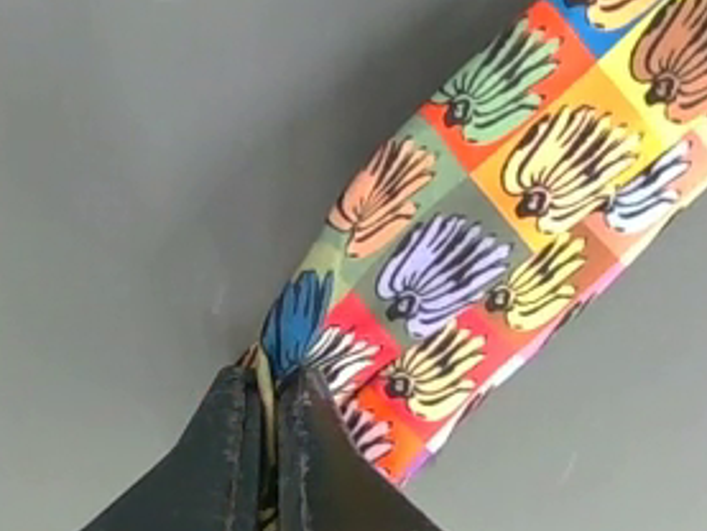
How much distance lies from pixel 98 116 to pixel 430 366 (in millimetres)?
64

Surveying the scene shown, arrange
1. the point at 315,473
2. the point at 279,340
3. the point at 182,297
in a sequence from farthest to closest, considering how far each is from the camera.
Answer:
the point at 182,297
the point at 279,340
the point at 315,473

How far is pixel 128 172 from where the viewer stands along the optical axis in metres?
0.16

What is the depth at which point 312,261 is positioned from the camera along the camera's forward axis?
0.474 feet

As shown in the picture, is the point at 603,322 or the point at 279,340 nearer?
the point at 279,340

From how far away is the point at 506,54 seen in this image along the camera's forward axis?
142 mm

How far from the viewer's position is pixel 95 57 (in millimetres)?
150

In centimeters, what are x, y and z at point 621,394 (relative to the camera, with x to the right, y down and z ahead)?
(4.7, 2.3, 18.6)

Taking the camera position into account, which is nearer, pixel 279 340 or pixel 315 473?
pixel 315 473

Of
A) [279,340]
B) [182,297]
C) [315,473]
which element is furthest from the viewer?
[182,297]

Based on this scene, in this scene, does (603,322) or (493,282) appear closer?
(493,282)

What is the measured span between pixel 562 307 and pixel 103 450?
83mm

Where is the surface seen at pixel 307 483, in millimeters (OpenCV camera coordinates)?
(-5, 22, 99)

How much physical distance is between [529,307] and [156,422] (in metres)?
0.07

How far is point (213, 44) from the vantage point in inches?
6.00

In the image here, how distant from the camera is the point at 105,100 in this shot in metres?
0.15

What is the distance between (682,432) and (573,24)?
0.283 feet

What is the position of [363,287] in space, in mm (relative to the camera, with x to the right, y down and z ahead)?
(1, 3, 144)

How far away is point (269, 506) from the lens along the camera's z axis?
0.328ft

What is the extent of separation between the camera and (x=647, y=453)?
0.19m

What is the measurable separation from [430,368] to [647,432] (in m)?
0.06

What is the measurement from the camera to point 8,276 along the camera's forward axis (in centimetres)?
16.0

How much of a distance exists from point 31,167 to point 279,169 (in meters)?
0.04
